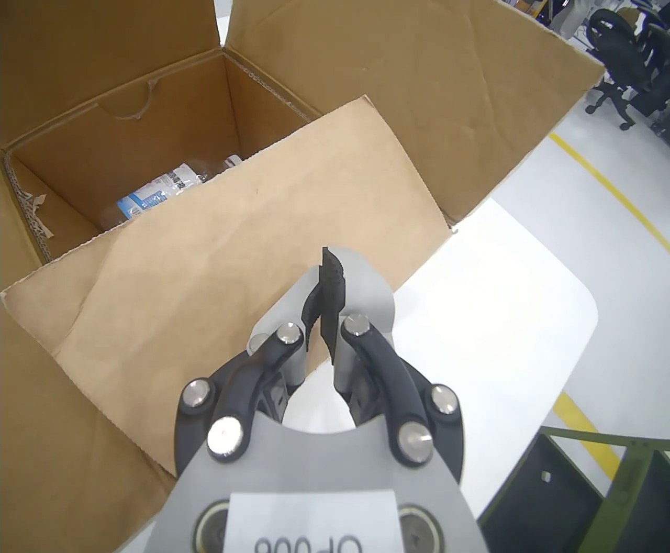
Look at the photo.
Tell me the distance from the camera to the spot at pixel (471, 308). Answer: Approximately 34.3cm.
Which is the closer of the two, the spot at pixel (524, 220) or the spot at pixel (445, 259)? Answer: The spot at pixel (445, 259).
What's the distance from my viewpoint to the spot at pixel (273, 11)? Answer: Approximately 20.8cm.
